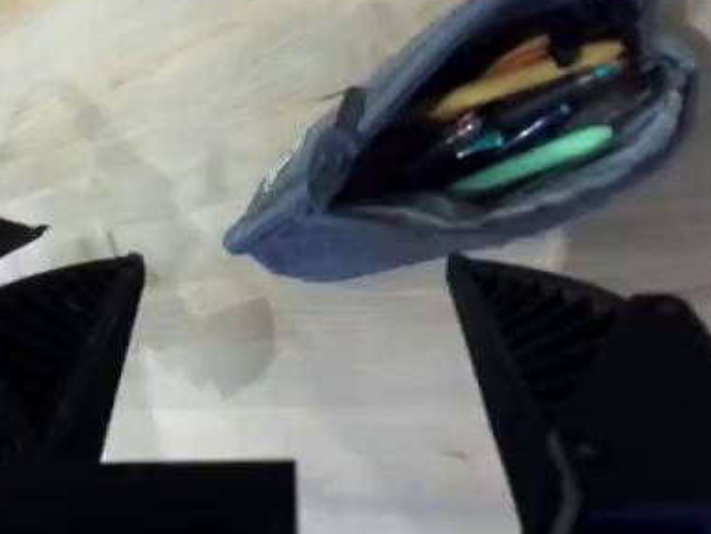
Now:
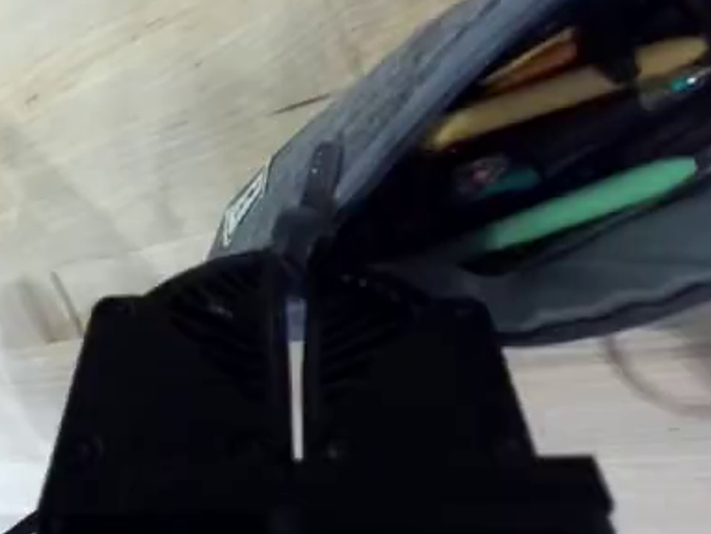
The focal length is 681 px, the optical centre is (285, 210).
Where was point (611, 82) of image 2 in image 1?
[558, 70]
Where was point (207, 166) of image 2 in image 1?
[253, 143]
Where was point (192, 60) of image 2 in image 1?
[253, 57]
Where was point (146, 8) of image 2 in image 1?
[221, 14]
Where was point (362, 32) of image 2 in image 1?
[387, 40]
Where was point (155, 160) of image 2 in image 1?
[211, 137]
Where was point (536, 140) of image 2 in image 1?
[504, 110]
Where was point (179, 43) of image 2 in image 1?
[244, 43]
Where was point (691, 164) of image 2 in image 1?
[609, 132]
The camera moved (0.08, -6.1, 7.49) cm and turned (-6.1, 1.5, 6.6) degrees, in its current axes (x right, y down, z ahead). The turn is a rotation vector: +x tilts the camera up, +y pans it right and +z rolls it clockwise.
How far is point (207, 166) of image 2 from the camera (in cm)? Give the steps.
In image 1: (253, 143)
Lens distortion: small
Without the rotation = (253, 143) rotated by (6.1, -1.5, -6.6) degrees = (223, 74)
Shift in y = 74 - 166 = -92 px
Pixels from centre = 74 - 210 = -136 px
Depth = (focal length * move down - pixels from centre * move ahead) / shift = (681 * (-6.1) - (-136) * 7.49) / (-92) = (-4154.1 - (-1018.64)) / (-92) = -3135.46 / (-92) = 34.1 cm
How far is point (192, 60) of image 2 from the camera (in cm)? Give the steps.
In image 1: (253, 57)
Lens distortion: small
Without the rotation = (253, 57) rotated by (6.1, -1.5, -6.6) degrees = (212, -16)
Shift in y = -16 - 60 = -76 px
Pixels from centre = -16 - 210 = -226 px
Depth = (focal length * move down - pixels from centre * move ahead) / shift = (681 * (-6.1) - (-226) * 7.49) / (-76) = (-4154.1 - (-1692.74)) / (-76) = -2461.36 / (-76) = 32.4 cm
